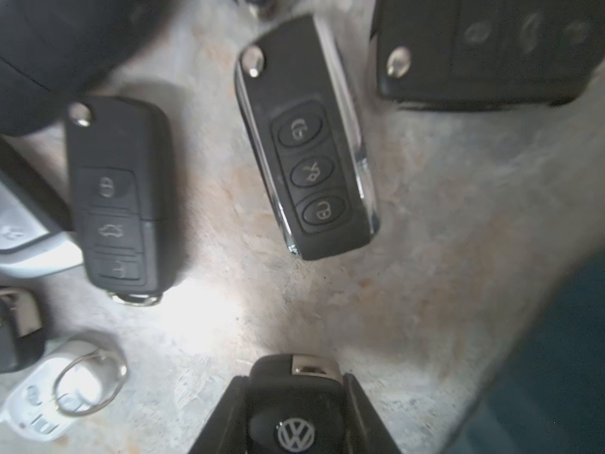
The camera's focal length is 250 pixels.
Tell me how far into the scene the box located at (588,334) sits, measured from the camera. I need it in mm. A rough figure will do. About 92 mm from the camera.
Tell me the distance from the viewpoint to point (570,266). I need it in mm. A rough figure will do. 104 mm, roughly.
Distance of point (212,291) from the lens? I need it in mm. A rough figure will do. That's 111 mm.
